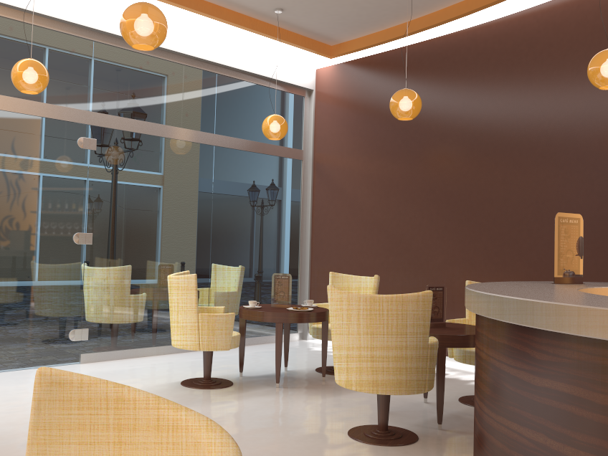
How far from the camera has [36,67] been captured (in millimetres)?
5147

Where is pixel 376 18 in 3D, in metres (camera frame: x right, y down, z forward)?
(0.85, -2.47, 7.50)

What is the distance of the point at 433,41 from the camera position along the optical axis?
7.56m

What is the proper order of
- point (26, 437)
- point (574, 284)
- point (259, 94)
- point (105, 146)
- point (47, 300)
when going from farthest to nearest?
point (259, 94), point (105, 146), point (47, 300), point (26, 437), point (574, 284)

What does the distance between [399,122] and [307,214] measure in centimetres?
189

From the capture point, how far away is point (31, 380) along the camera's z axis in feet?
18.7

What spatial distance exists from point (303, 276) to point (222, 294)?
143 cm

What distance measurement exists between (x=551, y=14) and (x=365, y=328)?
414cm

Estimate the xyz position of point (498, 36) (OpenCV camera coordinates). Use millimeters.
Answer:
(2088, -2053, 6880)

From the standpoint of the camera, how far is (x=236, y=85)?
8043 millimetres

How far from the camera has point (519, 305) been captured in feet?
7.79

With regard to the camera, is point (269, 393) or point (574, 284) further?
point (269, 393)

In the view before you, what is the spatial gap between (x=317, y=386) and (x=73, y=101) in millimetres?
3791

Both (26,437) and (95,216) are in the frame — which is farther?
(95,216)

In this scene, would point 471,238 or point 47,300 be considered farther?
point 471,238

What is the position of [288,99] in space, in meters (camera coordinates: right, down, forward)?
(-0.21, -1.77, 8.70)

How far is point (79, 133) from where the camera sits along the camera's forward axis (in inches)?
257

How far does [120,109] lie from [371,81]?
10.6ft

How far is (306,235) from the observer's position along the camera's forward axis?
8.91 meters

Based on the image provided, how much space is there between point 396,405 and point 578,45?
12.4 feet

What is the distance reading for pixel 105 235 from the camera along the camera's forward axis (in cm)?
674

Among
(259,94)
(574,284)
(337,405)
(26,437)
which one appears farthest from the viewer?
(259,94)

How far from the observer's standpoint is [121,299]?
22.6 ft
